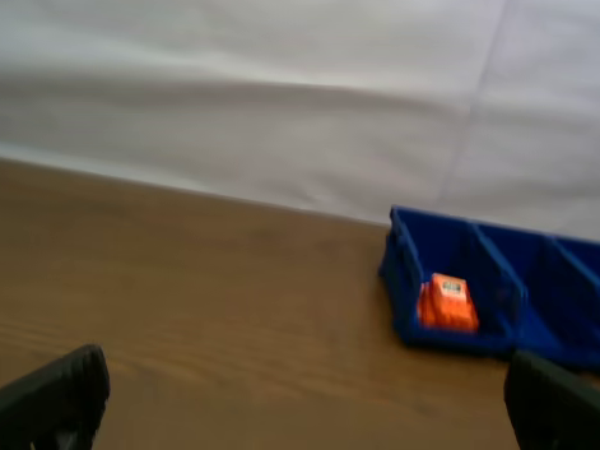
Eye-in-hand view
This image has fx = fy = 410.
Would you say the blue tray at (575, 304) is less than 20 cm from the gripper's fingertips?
No
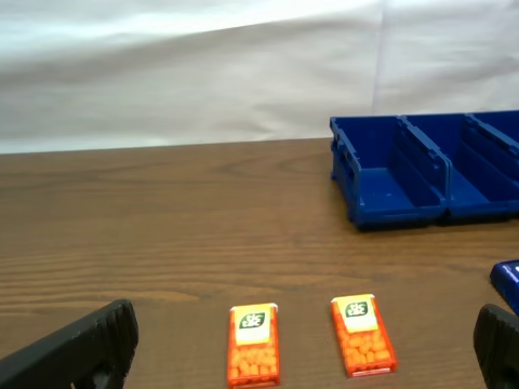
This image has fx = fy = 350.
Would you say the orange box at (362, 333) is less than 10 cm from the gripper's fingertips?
No
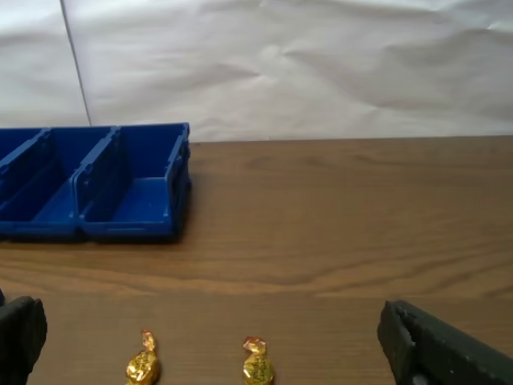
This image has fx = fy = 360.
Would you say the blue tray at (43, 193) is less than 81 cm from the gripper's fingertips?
Yes
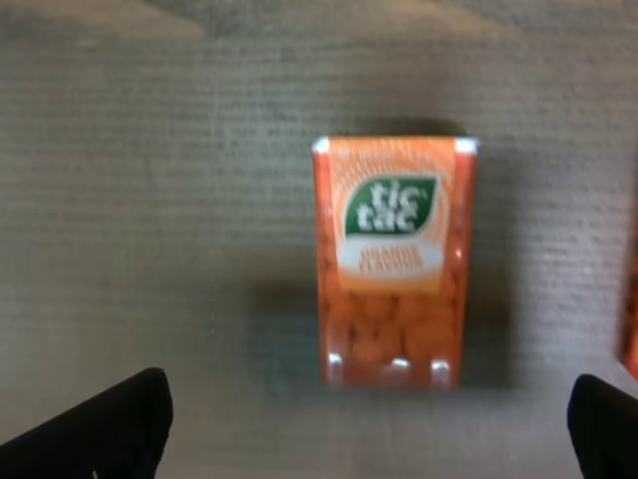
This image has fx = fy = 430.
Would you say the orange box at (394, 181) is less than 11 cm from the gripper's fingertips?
Yes
